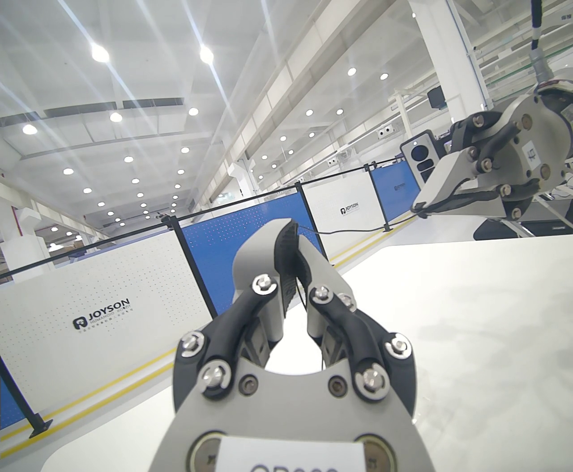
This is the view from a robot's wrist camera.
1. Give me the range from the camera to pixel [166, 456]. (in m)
Estimated at 0.04 m.
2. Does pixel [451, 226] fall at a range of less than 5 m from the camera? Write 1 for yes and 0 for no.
1
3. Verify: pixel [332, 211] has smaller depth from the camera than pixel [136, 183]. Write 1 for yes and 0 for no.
1
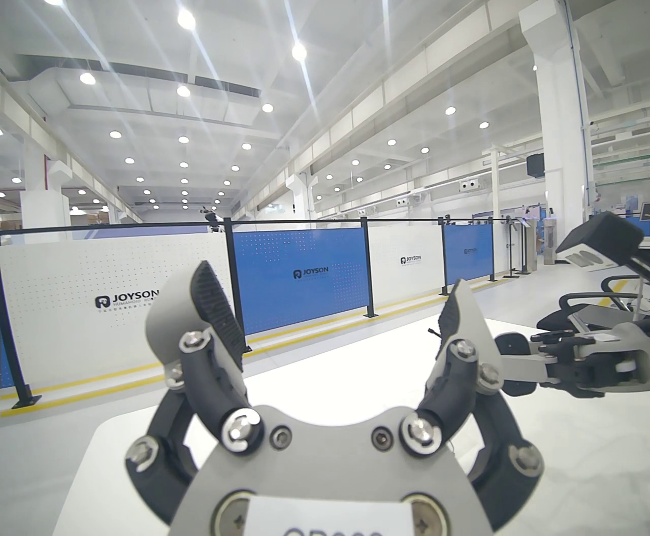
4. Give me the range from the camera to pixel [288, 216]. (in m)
Estimated at 6.89 m.
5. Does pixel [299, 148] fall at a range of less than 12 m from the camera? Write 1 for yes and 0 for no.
1
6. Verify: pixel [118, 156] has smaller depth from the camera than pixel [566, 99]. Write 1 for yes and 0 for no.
0
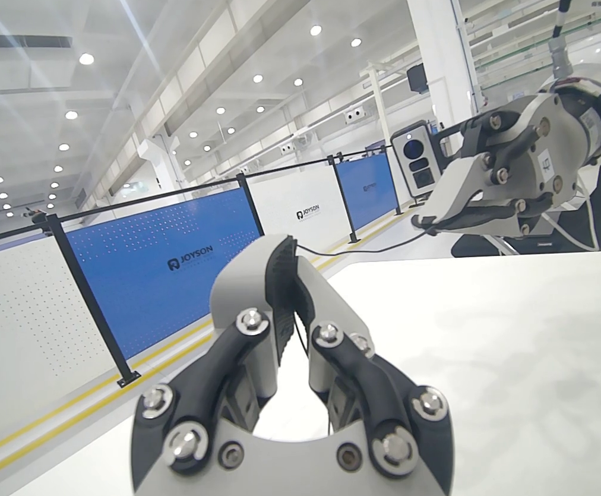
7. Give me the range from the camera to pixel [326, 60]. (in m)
Estimated at 5.57 m.
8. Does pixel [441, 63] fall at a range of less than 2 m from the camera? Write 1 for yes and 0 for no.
0
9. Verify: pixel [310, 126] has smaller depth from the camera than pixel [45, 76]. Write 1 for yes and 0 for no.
0
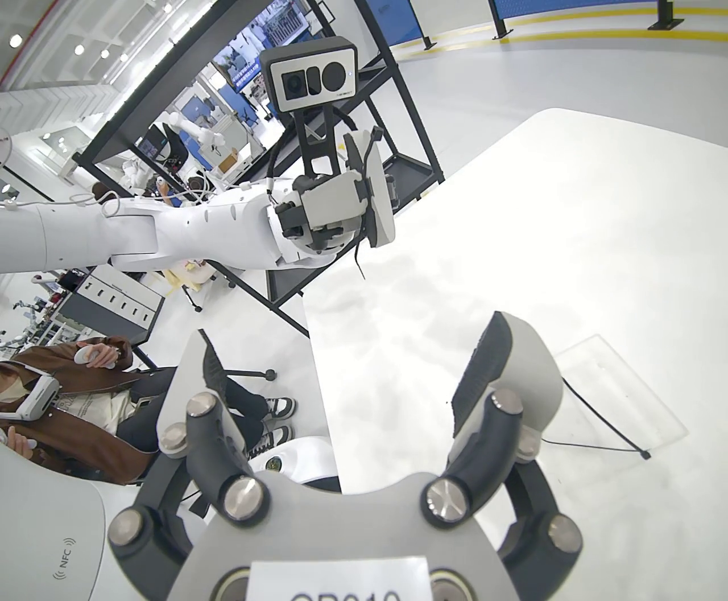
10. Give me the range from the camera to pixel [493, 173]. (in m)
Estimated at 0.46 m.
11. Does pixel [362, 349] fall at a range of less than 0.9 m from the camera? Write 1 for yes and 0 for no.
1
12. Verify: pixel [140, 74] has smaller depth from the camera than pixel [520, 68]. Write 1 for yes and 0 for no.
0
